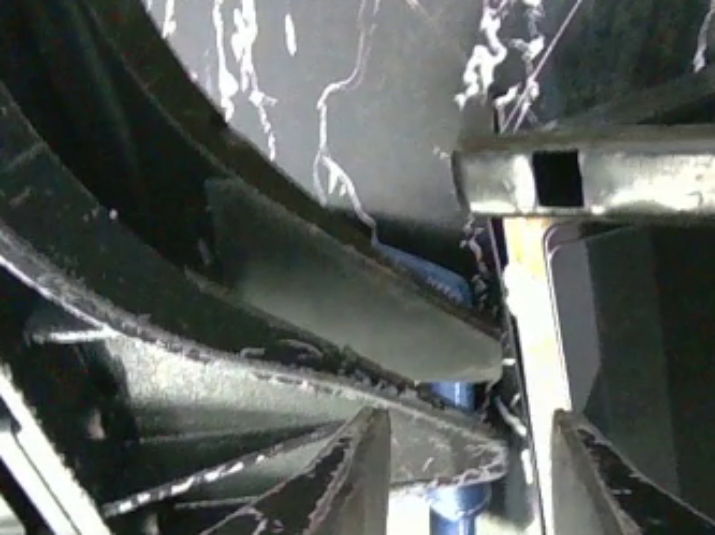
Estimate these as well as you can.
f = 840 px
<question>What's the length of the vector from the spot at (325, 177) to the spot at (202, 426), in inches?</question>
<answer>4.5 in</answer>
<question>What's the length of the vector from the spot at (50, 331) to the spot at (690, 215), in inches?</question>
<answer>4.0 in</answer>
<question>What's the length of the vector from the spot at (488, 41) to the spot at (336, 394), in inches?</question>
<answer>3.7 in</answer>
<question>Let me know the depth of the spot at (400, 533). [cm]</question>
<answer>29.9 cm</answer>
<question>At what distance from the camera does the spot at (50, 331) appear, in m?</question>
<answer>0.140 m</answer>
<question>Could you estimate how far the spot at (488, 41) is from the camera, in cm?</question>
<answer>19.6 cm</answer>
